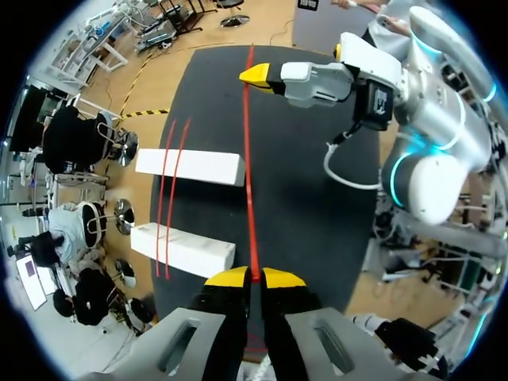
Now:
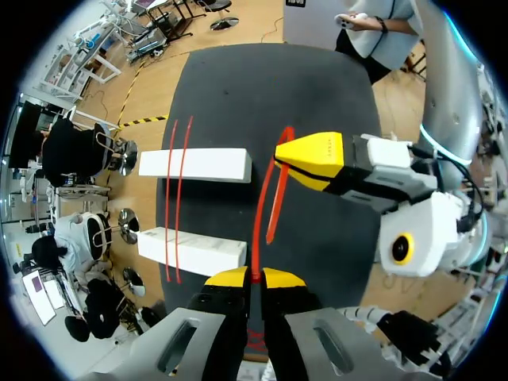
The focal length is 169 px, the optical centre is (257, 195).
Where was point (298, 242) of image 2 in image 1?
[285, 248]
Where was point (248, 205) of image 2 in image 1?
[238, 208]
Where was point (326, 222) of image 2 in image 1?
[315, 231]
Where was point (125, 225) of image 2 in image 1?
[121, 216]
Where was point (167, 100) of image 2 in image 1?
[171, 95]
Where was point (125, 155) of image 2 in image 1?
[125, 145]
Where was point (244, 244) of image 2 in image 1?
[233, 245]
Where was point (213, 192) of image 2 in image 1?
[207, 193]
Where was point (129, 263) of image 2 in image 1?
[122, 254]
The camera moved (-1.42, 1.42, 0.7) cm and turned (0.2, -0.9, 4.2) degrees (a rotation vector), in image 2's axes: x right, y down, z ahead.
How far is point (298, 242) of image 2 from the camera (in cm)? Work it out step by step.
In image 1: (285, 248)
Lens distortion: small
Corrected for the turn = (285, 248) rotated by (-0.2, 0.9, -4.2) degrees = (292, 247)
Disparity in x = 292 - 298 = -6 px, too small to triangulate
Estimated depth ~ 42.7 cm
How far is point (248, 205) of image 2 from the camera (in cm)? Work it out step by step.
In image 1: (238, 208)
Lens distortion: small
Corrected for the turn = (238, 208) rotated by (-0.2, 0.9, -4.2) degrees = (242, 210)
Disparity in x = 242 - 248 = -6 px, too small to triangulate
Estimated depth ~ 43.7 cm
